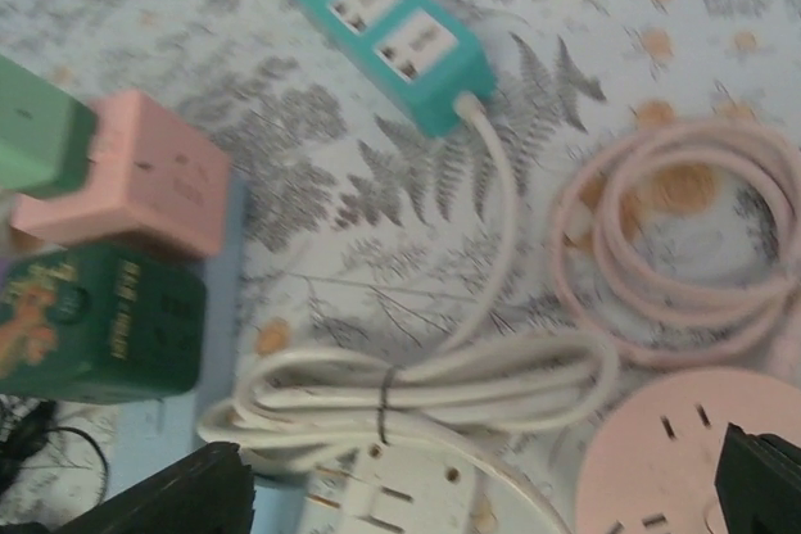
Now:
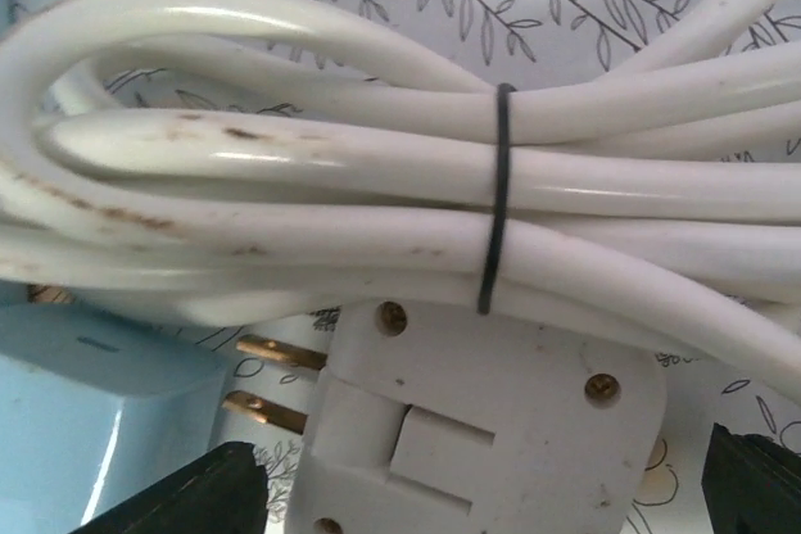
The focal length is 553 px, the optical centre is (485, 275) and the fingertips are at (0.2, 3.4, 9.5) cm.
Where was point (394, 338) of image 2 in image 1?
[376, 459]
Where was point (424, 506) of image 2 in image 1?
[384, 533]
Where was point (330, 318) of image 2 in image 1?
[350, 455]
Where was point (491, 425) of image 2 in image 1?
[411, 493]
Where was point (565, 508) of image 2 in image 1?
[439, 528]
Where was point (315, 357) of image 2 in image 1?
[343, 473]
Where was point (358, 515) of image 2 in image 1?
out of view
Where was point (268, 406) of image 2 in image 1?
[322, 499]
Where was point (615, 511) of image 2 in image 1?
[459, 528]
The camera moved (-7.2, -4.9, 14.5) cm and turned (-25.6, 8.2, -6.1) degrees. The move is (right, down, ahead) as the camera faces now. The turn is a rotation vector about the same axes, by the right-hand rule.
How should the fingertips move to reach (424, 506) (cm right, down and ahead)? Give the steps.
In image 1: (384, 533)
Lens distortion: small
Without the rotation = (384, 533) rotated by (25.6, -8.2, 6.1) degrees = (299, 258)
Shift in y = 258 - 506 = -248 px
Pixels from centre = 258 - 275 = -17 px
Depth = (focal length * move down - pixels from centre * move ahead) / shift = (553 * (-4.9) - (-17) * 14.5) / (-248) = (-2709.7 - (-246.5)) / (-248) = -2463.2 / (-248) = 9.9 cm
Right of the camera = (x - centre x) * depth / focal length = (424 - 485) * 9.9 / 553 = -1.1 cm
Down from the camera = (y - centre y) * depth / focal length = (506 - 275) * 9.9 / 553 = 4.1 cm
From the fingertips = (right, down, depth) - fingertips = (-1.1, 4.1, 9.9) - (0.2, 3.4, 9.5) = (-1.3, 0.7, 0.4) cm
Would closing now pinch that exact spot? yes
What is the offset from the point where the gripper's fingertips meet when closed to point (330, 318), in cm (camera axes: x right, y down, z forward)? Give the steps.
In image 1: (350, 455)
Lens distortion: small
Without the rotation = (350, 455) rotated by (25.6, -8.2, 6.1) degrees = (263, 184)
Shift in y = 184 - 318 = -134 px
Pixels from centre = 184 - 275 = -91 px
Depth = (focal length * move down - pixels from centre * move ahead) / shift = (553 * (-4.9) - (-91) * 14.5) / (-134) = (-2709.7 - (-1319.5)) / (-134) = -1390.2 / (-134) = 10.4 cm
Right of the camera = (x - centre x) * depth / focal length = (330 - 485) * 10.4 / 553 = -2.9 cm
Down from the camera = (y - centre y) * depth / focal length = (318 - 275) * 10.4 / 553 = 0.8 cm
From the fingertips = (right, down, depth) - fingertips = (-2.9, 0.8, 10.4) - (0.2, 3.4, 9.5) = (-3.1, -2.6, 0.9) cm
Would closing now pinch that exact spot? no
